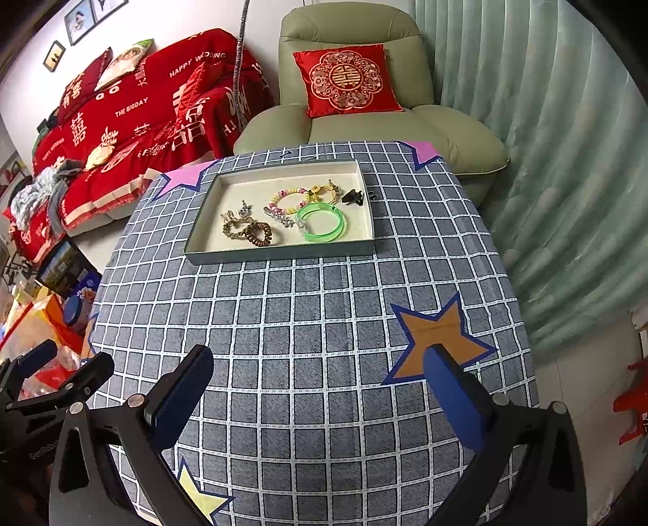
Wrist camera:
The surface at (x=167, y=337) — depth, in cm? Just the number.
31.1
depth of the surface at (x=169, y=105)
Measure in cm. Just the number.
104.8
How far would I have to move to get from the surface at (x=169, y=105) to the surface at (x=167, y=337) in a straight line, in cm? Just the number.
151.0
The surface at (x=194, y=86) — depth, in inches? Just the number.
29.9
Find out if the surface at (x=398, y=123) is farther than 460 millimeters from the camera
yes
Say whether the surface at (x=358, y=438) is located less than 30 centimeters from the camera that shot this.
yes
